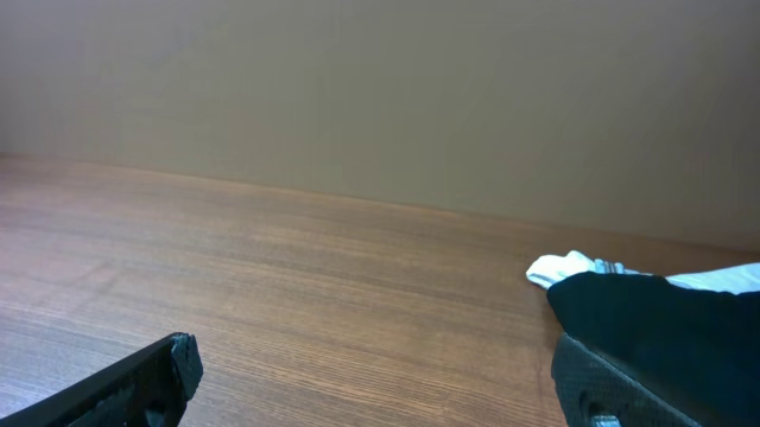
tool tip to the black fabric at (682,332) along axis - 7.8 inches
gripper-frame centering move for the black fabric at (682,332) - Right 10.9 inches and down 6.8 inches
